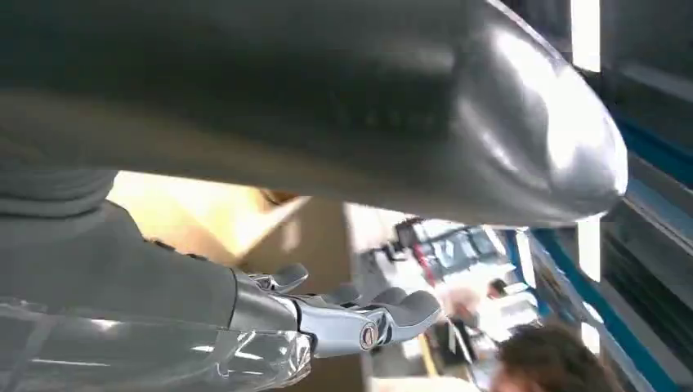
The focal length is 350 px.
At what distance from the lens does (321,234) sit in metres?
0.46

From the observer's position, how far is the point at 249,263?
57.9 centimetres

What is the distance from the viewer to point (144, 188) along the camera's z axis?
454 millimetres

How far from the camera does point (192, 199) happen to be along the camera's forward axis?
0.55m

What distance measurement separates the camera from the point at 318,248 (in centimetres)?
44.6

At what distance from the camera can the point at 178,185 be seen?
1.732ft

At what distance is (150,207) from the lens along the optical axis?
17.83 inches

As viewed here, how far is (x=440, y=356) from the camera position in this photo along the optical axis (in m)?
2.83

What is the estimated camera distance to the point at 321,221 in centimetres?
47.7
